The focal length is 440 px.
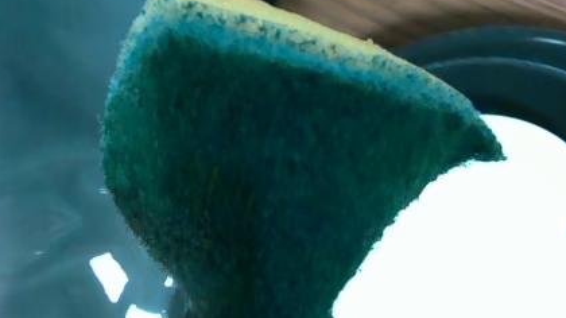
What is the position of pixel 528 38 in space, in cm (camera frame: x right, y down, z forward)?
(14.2, -7.0, 25.8)

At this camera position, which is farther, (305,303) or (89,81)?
(89,81)

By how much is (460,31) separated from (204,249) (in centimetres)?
23.3

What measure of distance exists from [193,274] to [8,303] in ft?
0.77

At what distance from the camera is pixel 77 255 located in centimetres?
24.2

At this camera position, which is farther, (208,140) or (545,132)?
(545,132)

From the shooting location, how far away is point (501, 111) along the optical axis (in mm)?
269

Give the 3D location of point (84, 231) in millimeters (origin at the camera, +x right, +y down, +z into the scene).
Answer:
(-112, 40, 241)

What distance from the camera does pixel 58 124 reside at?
230mm

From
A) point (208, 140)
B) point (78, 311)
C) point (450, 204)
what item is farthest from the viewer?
point (450, 204)

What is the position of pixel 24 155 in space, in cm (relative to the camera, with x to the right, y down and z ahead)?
(-14.1, -0.2, 22.9)

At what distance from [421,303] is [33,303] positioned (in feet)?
0.75

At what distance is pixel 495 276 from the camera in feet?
0.94

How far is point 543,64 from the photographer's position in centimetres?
26.8

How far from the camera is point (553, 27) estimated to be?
0.896 ft

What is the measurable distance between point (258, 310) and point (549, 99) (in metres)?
0.28

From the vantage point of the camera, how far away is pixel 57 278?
242 mm

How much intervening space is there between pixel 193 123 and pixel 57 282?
9.05 inches

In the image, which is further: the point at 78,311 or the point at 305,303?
the point at 78,311

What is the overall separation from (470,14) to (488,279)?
6.46 inches

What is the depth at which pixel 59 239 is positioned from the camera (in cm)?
23.9

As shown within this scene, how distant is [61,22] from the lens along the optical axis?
22.3 cm

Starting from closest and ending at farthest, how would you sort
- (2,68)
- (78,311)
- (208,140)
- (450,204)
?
1. (208,140)
2. (2,68)
3. (78,311)
4. (450,204)
